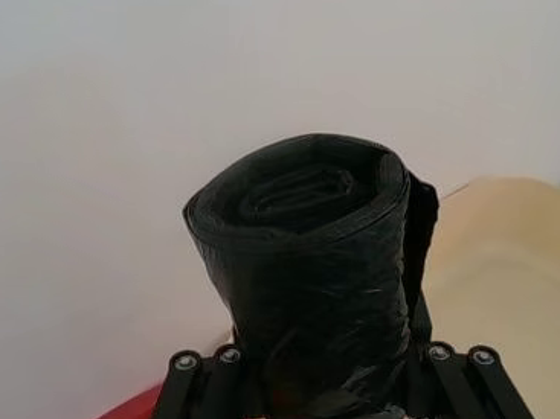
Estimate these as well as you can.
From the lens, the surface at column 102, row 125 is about 0.307 meters away.
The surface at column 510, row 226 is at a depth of 0.568 meters.
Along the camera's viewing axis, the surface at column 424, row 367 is 0.146 meters out.
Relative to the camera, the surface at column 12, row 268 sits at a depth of 0.306 meters.
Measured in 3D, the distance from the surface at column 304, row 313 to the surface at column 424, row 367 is 0.040 meters.
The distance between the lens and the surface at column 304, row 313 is 0.128 meters.
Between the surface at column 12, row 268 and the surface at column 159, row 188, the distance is 0.085 meters.
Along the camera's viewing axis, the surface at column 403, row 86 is 0.438 meters out.
